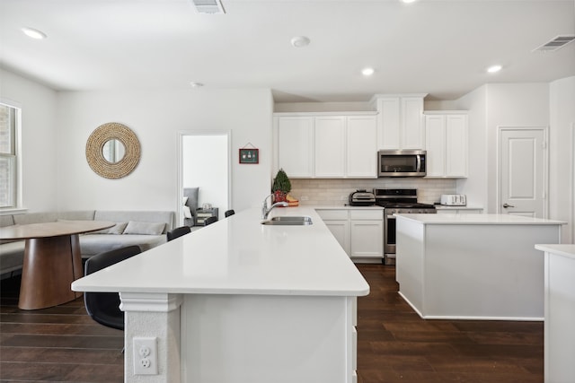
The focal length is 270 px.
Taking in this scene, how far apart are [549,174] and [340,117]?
300cm

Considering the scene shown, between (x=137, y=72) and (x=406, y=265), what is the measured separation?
3929 millimetres

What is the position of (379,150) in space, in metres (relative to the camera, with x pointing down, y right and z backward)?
(-0.65, 1.45, -4.32)

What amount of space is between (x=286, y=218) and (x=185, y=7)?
2.03m

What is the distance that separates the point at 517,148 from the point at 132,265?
4.84 m

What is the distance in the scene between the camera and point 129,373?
0.85 meters

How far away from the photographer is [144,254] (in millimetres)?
1205

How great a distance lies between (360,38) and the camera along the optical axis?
2.66 metres

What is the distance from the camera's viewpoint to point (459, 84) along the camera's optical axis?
155 inches

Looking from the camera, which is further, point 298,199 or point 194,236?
point 298,199

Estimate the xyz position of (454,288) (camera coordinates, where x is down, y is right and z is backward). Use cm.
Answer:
(84, 144, -238)

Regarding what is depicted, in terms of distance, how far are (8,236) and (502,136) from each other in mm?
5772

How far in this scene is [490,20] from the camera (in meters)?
2.40

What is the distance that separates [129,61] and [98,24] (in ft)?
2.48

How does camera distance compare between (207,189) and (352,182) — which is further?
(207,189)

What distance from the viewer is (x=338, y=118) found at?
4379 millimetres

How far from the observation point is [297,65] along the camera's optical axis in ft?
10.7

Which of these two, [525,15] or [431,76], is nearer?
[525,15]

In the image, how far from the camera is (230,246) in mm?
1373

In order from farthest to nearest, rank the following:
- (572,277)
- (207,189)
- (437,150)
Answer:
(207,189), (437,150), (572,277)

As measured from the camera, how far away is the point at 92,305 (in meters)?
1.40

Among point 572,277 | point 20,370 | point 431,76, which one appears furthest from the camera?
point 431,76

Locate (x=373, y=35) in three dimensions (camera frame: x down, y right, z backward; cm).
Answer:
(-149, 82, -262)
